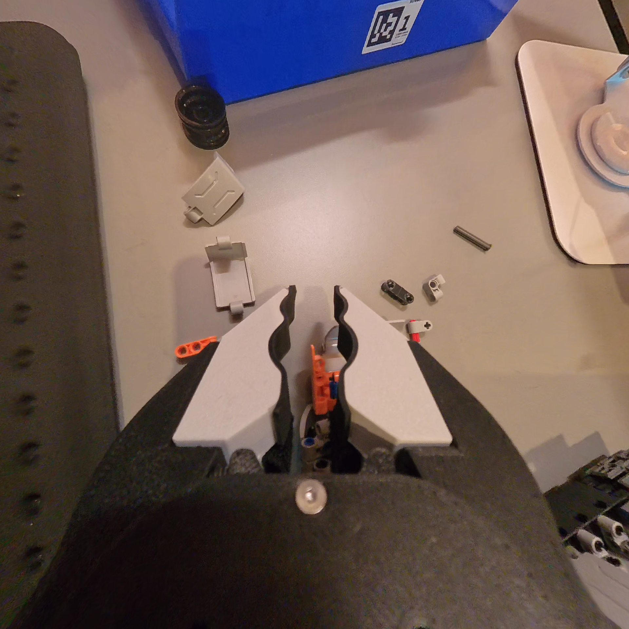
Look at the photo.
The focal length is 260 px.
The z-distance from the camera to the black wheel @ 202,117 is 17.4 cm.
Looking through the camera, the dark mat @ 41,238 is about 13.9 cm away.
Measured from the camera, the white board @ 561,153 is 23.8 cm away.
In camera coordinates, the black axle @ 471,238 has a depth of 20.6 cm.
